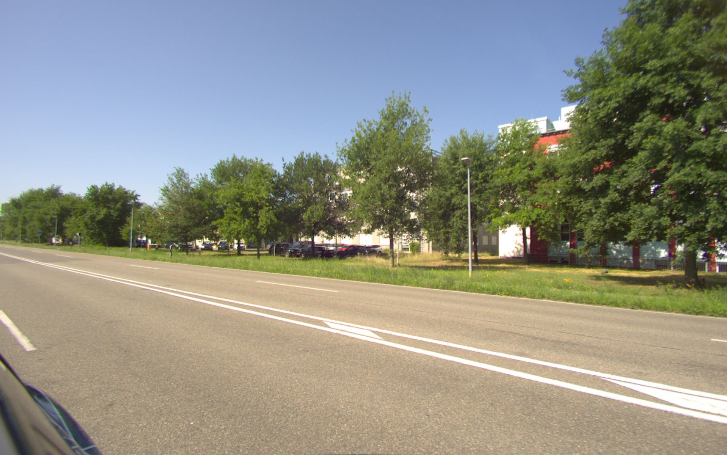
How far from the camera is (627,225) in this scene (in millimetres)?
15430

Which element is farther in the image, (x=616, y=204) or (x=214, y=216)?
(x=214, y=216)

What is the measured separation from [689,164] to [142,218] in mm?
56379

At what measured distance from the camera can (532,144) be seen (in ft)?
106

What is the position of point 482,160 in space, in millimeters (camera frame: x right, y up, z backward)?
(10919, 5580, -33206)

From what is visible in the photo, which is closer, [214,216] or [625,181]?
[625,181]

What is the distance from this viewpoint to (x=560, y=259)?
37673 millimetres

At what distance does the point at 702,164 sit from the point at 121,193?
87905mm

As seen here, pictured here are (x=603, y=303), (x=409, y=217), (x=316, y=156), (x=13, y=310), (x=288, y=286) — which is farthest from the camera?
(x=316, y=156)

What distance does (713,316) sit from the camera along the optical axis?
8.24m

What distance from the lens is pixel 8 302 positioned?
8703 millimetres

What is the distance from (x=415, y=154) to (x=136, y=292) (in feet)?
51.4

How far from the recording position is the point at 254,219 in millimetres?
36004

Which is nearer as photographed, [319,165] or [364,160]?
[364,160]

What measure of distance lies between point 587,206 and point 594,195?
0.50 meters

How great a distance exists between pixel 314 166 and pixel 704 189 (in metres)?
29.1

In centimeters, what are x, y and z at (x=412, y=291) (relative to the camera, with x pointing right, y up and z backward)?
(174, -201, -1203)

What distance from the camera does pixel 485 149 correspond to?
35817 millimetres

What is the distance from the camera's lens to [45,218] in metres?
77.4

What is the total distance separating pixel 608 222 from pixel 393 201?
10.6 meters

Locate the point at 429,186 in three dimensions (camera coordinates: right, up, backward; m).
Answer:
(4.96, 2.69, -26.23)

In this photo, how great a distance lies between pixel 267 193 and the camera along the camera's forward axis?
109 ft

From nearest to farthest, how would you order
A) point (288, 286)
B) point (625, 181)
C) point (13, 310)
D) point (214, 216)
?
point (13, 310), point (288, 286), point (625, 181), point (214, 216)
